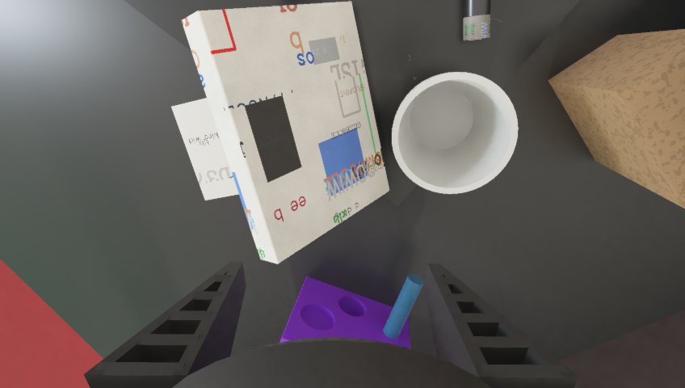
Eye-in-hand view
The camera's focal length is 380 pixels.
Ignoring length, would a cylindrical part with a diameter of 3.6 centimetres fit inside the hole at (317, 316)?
no

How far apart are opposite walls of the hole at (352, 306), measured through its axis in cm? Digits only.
2.2

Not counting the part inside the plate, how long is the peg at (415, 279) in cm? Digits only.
4.7

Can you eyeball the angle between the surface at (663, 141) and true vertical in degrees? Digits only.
90

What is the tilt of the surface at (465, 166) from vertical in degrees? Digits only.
8

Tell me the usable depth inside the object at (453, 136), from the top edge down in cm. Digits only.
5.5

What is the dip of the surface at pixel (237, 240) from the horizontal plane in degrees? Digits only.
0

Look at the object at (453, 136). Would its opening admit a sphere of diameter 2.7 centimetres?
yes

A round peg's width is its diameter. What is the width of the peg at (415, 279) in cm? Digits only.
1.1

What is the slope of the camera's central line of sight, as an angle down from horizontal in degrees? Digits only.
69

